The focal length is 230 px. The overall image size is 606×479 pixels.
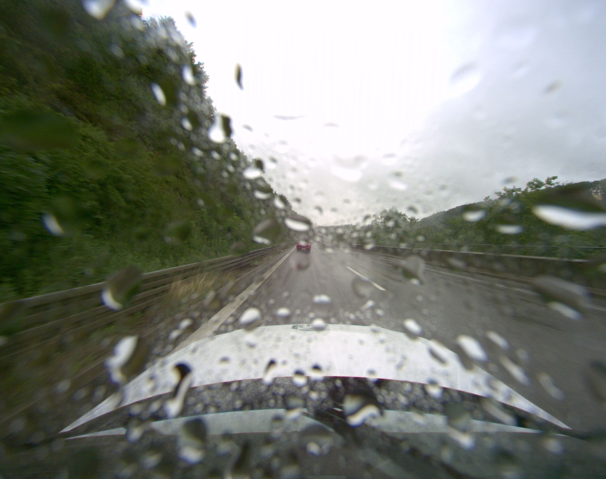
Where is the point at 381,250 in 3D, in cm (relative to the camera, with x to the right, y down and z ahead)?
(771, 129, 2349)

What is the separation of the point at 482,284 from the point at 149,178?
11202 mm

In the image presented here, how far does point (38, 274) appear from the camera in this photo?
3.94m

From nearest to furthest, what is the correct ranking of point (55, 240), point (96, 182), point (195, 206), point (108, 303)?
point (108, 303), point (55, 240), point (96, 182), point (195, 206)

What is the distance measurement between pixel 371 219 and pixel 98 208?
6159 cm

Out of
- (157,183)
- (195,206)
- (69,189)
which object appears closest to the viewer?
(69,189)

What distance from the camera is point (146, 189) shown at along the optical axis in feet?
24.0

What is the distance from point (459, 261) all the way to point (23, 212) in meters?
14.8

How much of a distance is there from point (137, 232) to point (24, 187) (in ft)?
13.0

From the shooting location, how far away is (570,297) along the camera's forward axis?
5.77 m

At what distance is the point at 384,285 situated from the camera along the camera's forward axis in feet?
23.8

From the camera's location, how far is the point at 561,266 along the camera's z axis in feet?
22.9

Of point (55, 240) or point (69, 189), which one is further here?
point (69, 189)

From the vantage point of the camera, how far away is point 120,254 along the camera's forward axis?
5928 millimetres

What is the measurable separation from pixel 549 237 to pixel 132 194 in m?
20.0

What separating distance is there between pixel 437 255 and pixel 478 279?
5.53 m

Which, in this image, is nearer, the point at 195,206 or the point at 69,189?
the point at 69,189

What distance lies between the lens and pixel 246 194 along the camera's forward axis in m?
38.3

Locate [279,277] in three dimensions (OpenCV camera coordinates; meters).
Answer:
(-1.10, 1.54, 9.07)

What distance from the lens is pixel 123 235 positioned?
22.7 feet

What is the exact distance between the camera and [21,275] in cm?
380

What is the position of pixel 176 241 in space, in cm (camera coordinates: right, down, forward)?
(-513, 12, 890)

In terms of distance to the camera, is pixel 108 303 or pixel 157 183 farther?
pixel 157 183
